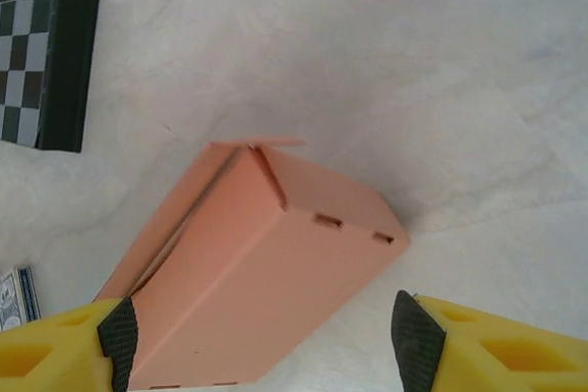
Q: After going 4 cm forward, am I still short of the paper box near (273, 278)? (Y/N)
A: Y
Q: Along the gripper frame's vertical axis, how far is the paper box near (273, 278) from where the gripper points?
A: 5.1 cm down
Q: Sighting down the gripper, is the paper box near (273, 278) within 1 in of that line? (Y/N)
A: N
